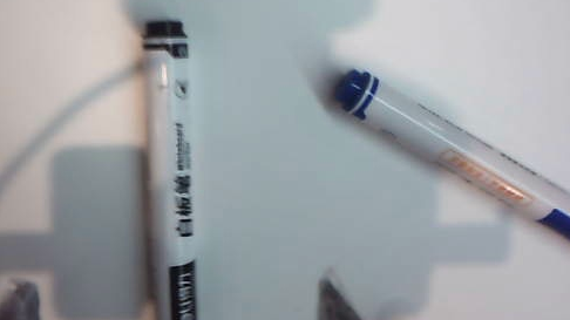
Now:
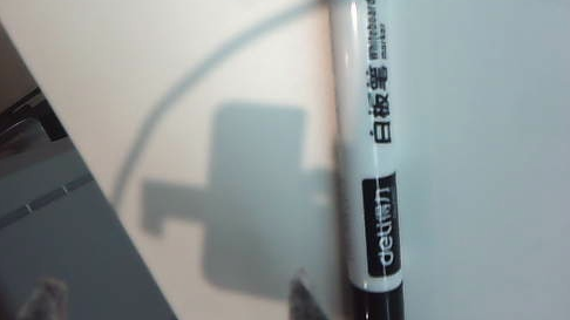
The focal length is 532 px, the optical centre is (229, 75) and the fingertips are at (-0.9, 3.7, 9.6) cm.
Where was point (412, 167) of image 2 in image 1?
[208, 253]
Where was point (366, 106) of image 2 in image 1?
[173, 206]
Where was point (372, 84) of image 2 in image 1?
[179, 190]
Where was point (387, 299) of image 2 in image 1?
out of view
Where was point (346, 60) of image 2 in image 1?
[159, 168]
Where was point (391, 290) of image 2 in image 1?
out of view
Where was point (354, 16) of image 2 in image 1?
[167, 136]
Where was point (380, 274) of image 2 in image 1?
out of view
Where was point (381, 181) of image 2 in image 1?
[184, 267]
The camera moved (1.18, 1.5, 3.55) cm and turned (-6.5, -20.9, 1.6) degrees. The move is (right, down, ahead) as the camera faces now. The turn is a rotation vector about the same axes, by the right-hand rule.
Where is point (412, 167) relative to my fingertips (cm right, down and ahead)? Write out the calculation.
In image 1: (208, 253)
Lens distortion: small
Without the rotation = (208, 253) rotated by (6.5, 20.9, -1.6) degrees = (410, 193)
Disparity in y = 193 - 167 = 26 px
Pixels from centre = 193 - 75 = 118 px
Depth = (focal length * move down - pixels from centre * move ahead) / disparity = (532 * 1.5 - 118 * 3.55) / 26 = (798 - 418.9) / 26 = 379.1 / 26 = 14.6 cm
Right of the camera = (x - centre x) * depth / focal length = (412 - 229) * 14.6 / 532 = 5.0 cm
Down from the camera = (y - centre y) * depth / focal length = (167 - 75) * 14.6 / 532 = 2.5 cm
Offset = (right, down, depth) - fingertips = (5.0, 2.5, 14.6) - (-0.9, 3.7, 9.6) = (5.9, -1.2, 5.0) cm
Is that point where the fingertips would close? no
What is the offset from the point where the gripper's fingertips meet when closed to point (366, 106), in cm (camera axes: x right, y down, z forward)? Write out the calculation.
In image 1: (173, 206)
Lens distortion: small
Without the rotation = (173, 206) rotated by (6.5, 20.9, -1.6) degrees = (373, 145)
Disparity in y = 145 - 106 = 39 px
Pixels from centre = 145 - 75 = 70 px
Depth = (focal length * move down - pixels from centre * move ahead) / disparity = (532 * 1.5 - 70 * 3.55) / 39 = (798 - 248.5) / 39 = 549.5 / 39 = 14.1 cm
Right of the camera = (x - centre x) * depth / focal length = (366 - 229) * 14.1 / 532 = 3.6 cm
Down from the camera = (y - centre y) * depth / focal length = (106 - 75) * 14.1 / 532 = 0.8 cm
Offset = (right, down, depth) - fingertips = (3.6, 0.8, 14.1) - (-0.9, 3.7, 9.6) = (4.5, -2.9, 4.5) cm
Is that point where the fingertips would close? no
